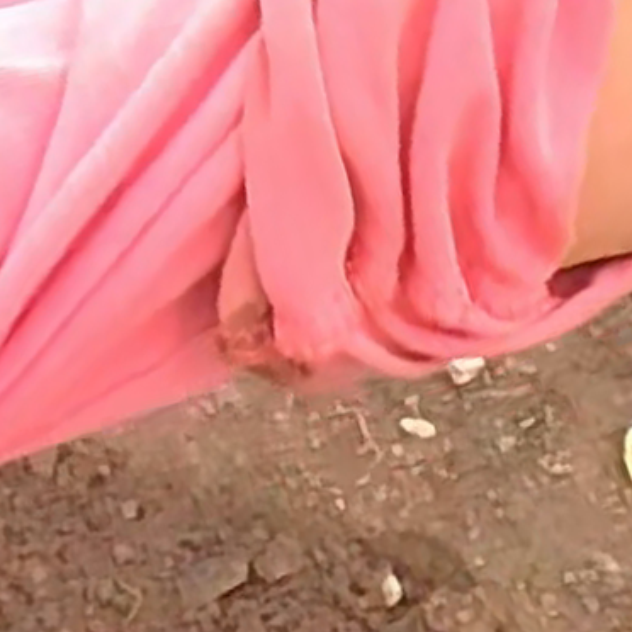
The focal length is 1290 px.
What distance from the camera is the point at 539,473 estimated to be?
1661 millimetres

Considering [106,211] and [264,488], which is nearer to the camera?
[106,211]

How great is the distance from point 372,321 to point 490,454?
60.77 inches

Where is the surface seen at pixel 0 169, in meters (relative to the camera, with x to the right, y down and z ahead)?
(-0.045, -0.021, 0.181)

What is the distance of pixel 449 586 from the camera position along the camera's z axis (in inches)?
61.24

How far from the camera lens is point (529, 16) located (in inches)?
6.85

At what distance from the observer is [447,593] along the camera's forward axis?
1528 millimetres

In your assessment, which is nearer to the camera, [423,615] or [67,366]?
[67,366]

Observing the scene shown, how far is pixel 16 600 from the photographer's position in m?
1.448

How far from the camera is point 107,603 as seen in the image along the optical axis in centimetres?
147.5

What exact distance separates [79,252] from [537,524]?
1.479 metres

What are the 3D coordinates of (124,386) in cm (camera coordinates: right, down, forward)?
(-3.2, 1.2, 21.2)

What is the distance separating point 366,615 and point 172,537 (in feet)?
0.867

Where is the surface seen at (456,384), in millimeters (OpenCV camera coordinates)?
(198, 98, 1839)

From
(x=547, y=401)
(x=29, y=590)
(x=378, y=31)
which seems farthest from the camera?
(x=547, y=401)

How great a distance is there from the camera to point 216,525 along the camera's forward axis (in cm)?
161.0

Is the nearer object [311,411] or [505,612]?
[505,612]

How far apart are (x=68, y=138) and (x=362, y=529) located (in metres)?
1.485

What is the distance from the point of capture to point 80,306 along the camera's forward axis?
0.183m

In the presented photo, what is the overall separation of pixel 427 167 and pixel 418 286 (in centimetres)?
2.1

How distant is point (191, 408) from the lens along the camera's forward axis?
5.740 feet

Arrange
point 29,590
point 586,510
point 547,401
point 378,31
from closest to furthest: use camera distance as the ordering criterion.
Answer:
point 378,31
point 29,590
point 586,510
point 547,401
